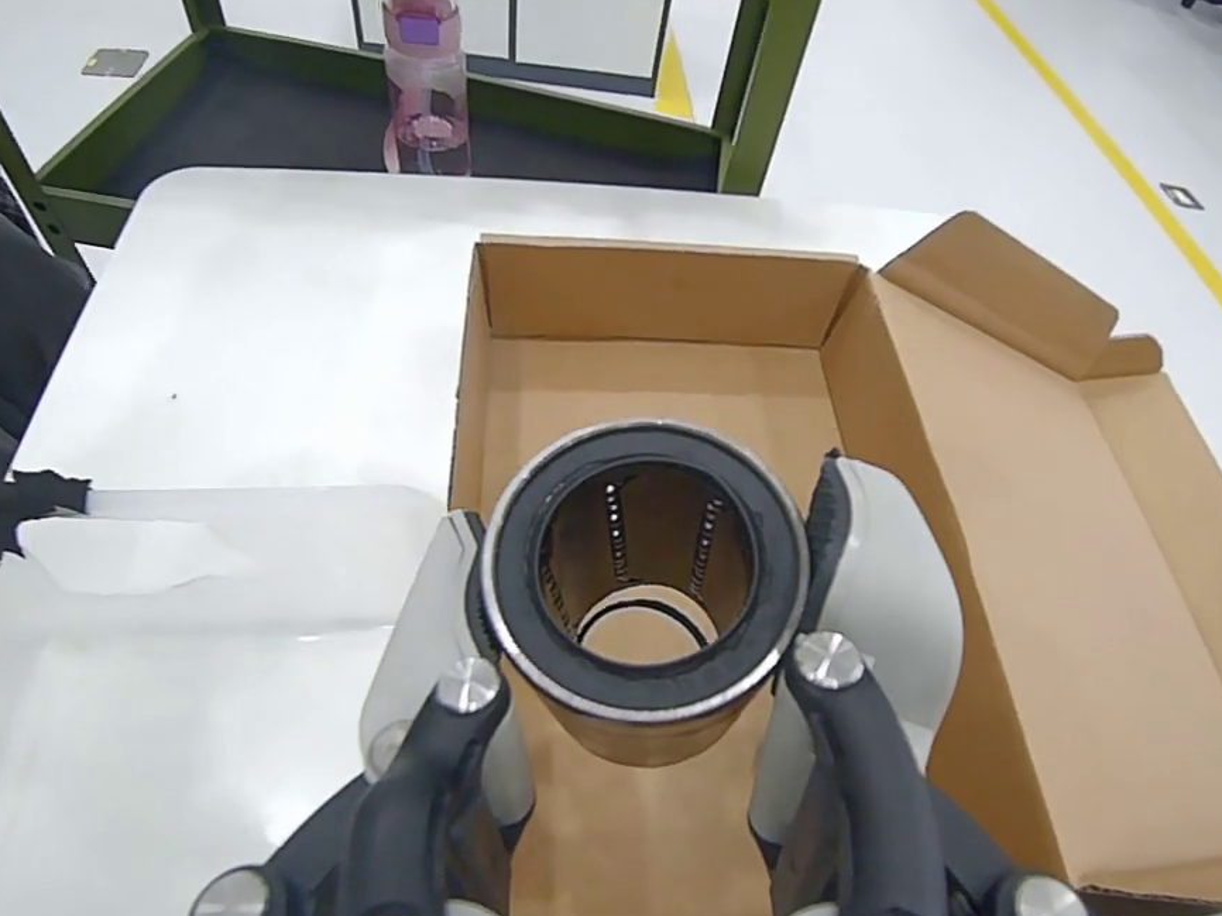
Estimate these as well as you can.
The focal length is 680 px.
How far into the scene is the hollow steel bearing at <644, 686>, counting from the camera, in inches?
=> That's 4.0in.
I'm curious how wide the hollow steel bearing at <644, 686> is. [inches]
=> The hollow steel bearing at <644, 686>: about 2.1in.
